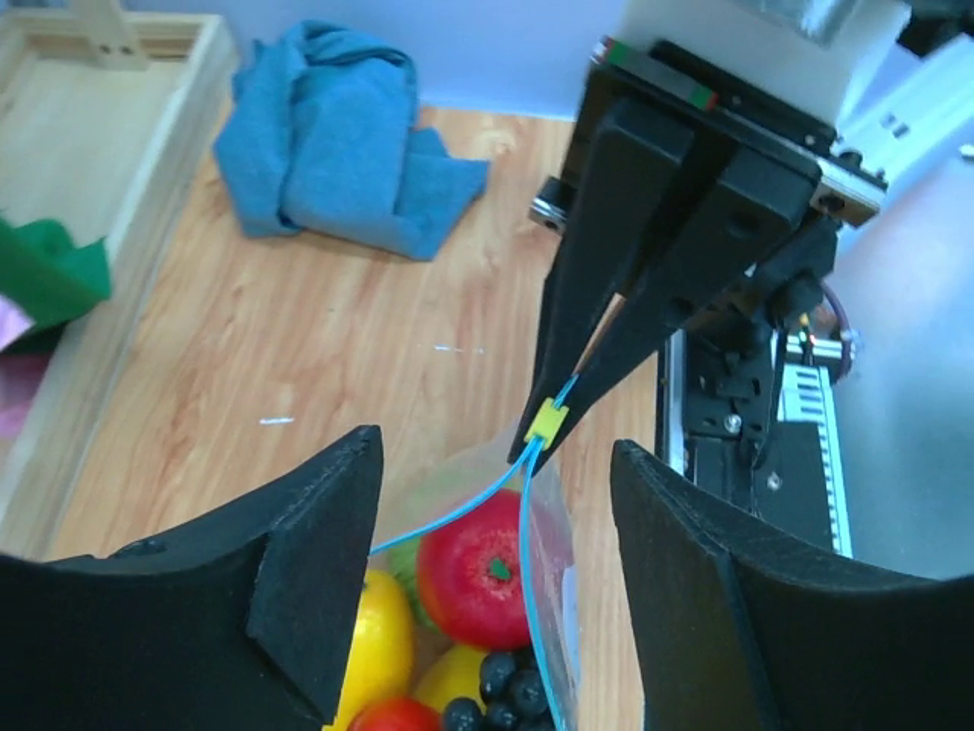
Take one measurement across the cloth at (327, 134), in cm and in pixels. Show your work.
True size ≈ 19.5 cm
Endpoints: (229, 120), (446, 152)
Apparent size = sqrt((446 - 229)^2 + (152 - 120)^2) = 219 px
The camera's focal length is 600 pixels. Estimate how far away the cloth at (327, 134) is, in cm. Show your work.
Distance from the camera = focal length * true size / apparent size = 600 * 19.5 / 219 = 53.4 cm
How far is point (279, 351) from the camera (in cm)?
49.5
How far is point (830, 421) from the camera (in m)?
0.462
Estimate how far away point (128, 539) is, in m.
0.422
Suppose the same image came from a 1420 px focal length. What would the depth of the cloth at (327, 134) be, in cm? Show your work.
Distance from the camera = focal length * true size / apparent size = 1420 * 19.5 / 219 = 126.4 cm
